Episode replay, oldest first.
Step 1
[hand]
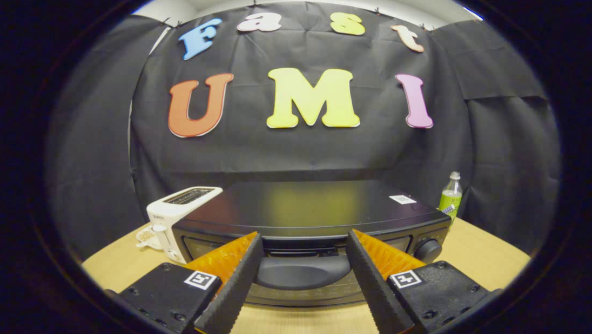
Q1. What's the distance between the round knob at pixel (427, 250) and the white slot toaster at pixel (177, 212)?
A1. About 382 mm, straight-line.

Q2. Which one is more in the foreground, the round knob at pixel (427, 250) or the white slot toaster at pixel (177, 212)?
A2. Closer: the round knob

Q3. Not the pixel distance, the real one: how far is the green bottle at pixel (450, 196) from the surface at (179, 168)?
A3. They're about 904 mm apart.

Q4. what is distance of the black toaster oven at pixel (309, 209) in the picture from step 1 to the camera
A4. Somewhere near 209 mm.

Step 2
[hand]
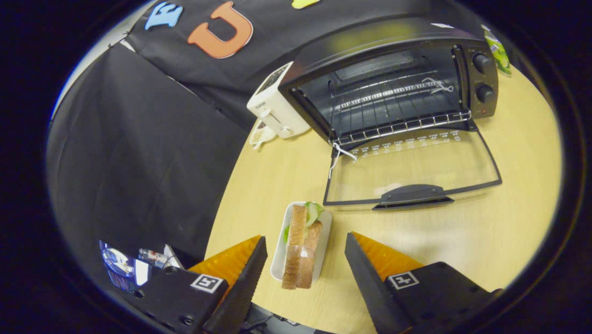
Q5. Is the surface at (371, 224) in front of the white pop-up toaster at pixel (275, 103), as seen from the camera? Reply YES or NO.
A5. YES

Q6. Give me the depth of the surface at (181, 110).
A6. It's 712 mm away.

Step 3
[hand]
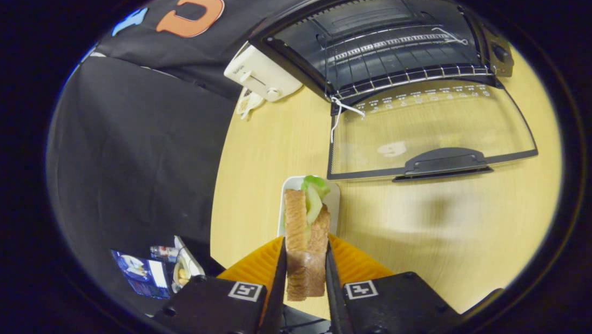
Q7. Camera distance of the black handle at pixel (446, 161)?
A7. That's 118 mm.

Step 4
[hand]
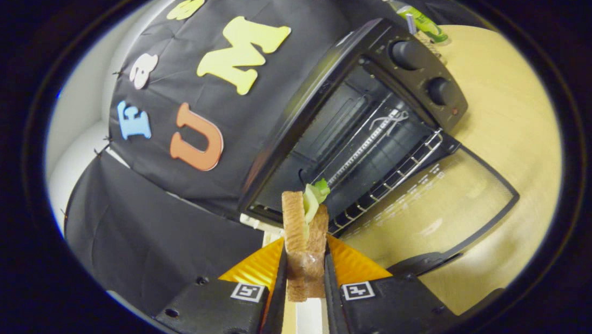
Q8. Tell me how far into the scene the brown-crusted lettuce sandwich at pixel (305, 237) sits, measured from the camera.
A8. Maybe 111 mm.

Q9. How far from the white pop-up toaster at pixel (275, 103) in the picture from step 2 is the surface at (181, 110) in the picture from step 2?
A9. Best guess: 647 mm.

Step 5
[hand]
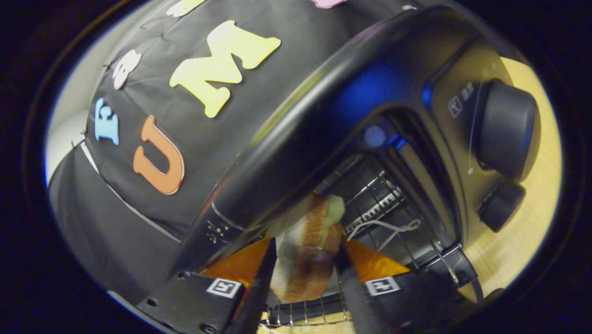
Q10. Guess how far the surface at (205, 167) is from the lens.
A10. It's about 553 mm away.

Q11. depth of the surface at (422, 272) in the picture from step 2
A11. It's 56 mm away.

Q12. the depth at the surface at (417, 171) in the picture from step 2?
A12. Roughly 221 mm from the viewpoint.

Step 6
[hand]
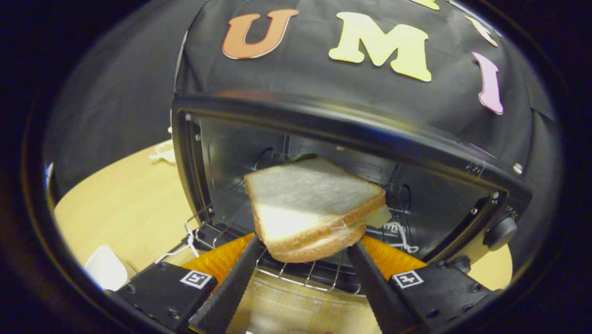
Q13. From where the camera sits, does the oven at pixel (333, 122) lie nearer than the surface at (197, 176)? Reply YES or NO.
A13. YES

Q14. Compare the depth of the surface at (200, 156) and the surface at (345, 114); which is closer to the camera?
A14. Closer: the surface at (345, 114)

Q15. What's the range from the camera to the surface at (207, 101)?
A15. Around 102 mm.

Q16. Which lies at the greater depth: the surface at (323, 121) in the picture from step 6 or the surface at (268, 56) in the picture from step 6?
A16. The surface at (268, 56) in the picture from step 6, it's more distant.

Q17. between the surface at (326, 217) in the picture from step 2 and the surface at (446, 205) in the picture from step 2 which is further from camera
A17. The surface at (326, 217) in the picture from step 2 is more distant.

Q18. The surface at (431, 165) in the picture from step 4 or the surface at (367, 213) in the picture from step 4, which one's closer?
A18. The surface at (431, 165) in the picture from step 4, by the look of it.

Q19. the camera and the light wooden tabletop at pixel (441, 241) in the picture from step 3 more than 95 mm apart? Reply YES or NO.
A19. YES

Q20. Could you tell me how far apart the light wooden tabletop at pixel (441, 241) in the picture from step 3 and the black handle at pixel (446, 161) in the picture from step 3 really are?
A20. It comes to 99 mm.

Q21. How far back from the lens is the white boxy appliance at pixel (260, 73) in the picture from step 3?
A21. About 296 mm.

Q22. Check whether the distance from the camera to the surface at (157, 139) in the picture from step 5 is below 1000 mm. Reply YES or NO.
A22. YES

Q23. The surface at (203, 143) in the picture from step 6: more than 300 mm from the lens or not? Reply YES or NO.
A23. NO

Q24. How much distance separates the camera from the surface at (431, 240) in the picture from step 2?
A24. Its depth is about 156 mm.

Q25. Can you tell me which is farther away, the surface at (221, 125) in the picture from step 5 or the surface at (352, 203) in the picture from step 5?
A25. The surface at (221, 125) in the picture from step 5 is more distant.

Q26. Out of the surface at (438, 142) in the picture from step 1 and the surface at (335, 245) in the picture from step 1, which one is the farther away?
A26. The surface at (438, 142) in the picture from step 1 is further.

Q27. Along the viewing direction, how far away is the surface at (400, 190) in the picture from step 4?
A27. Roughly 216 mm.

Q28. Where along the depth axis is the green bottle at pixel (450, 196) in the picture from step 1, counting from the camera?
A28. Depth: 304 mm.

